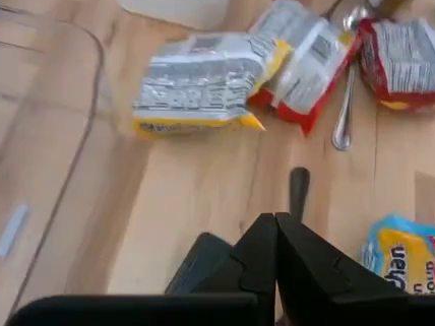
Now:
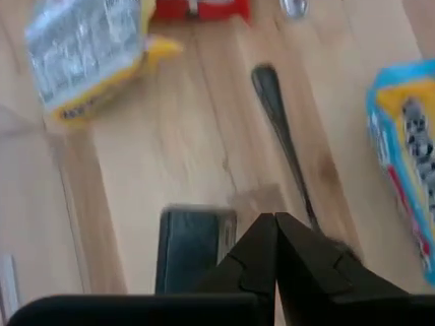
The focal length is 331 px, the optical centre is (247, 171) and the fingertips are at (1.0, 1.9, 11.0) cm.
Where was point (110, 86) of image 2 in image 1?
[196, 125]
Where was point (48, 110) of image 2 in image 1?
[136, 115]
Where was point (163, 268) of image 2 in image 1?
[180, 278]
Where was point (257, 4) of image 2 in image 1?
[317, 125]
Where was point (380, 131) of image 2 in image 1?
[371, 257]
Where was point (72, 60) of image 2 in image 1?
[179, 94]
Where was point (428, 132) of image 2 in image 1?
[405, 275]
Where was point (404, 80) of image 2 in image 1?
[402, 229]
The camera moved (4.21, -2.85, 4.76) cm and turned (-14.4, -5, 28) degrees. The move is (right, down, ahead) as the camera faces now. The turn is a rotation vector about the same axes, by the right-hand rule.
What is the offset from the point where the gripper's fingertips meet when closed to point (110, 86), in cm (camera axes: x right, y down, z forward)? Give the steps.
Match in image 1: (196, 125)
Lens distortion: small
Corrected for the turn = (196, 125) rotated by (14.4, 5, -28) degrees = (185, 64)
Parallax in x = 185 - 110 = 75 px
Pixels from centre = 185 - 247 = -62 px
Depth = (focal length * move right - pixels from centre * move ahead) / parallax = (331 * 4.21 - (-62) * 4.76) / 75 = (1393.51 - (-295.12)) / 75 = 1688.63 / 75 = 22.5 cm
Right of the camera = (x - centre x) * depth / focal length = (110 - 247) * 22.5 / 331 = -9.3 cm
Down from the camera = (y - centre y) * depth / focal length = (86 - 171) * 22.5 / 331 = -5.8 cm
Offset = (right, down, depth) - fingertips = (-9.3, -5.8, 22.5) - (1.0, 1.9, 11.0) = (-10.3, -7.7, 11.5) cm
Between the fingers? no
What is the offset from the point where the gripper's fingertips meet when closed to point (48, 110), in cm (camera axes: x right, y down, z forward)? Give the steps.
Match in image 1: (136, 115)
Lens distortion: small
Corrected for the turn = (136, 115) rotated by (14.4, 5, -28) degrees = (128, 86)
Parallax in x = 128 - 48 = 80 px
Pixels from centre = 128 - 247 = -119 px
Depth = (focal length * move right - pixels from centre * move ahead) / parallax = (331 * 4.21 - (-119) * 4.76) / 80 = (1393.51 - (-566.44)) / 80 = 1959.95 / 80 = 24.5 cm
Right of the camera: about -15.0 cm
Down from the camera: about -4.6 cm
Offset = (right, down, depth) - fingertips = (-15.0, -4.6, 24.5) - (1.0, 1.9, 11.0) = (-16.0, -6.5, 13.5) cm
Between the fingers? no
